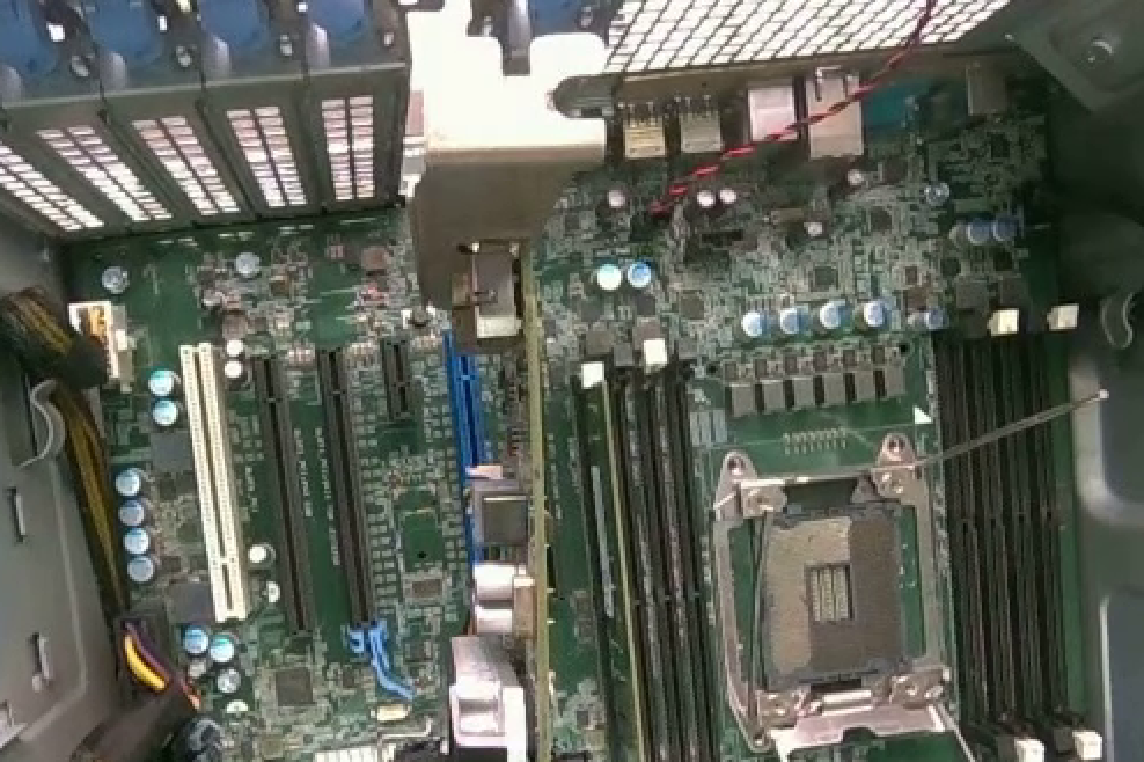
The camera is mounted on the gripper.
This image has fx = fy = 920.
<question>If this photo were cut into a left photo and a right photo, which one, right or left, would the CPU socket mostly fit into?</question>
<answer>Right</answer>
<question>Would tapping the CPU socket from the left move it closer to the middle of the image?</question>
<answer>No</answer>
